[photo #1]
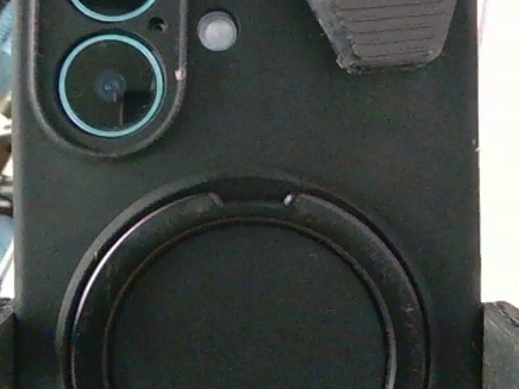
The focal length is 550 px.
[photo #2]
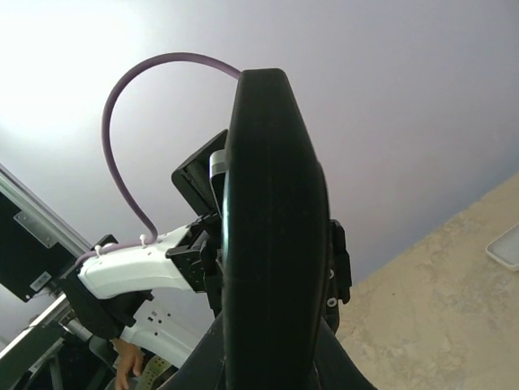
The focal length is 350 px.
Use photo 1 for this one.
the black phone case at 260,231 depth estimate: 8 cm
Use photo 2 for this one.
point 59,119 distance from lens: 74 cm
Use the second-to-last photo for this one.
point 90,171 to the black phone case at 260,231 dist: 3 cm
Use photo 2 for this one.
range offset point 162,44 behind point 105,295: 21 cm
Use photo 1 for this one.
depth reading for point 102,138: 8 cm
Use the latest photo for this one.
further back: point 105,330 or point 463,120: point 463,120
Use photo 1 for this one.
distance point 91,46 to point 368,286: 5 cm
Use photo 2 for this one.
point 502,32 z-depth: 64 cm
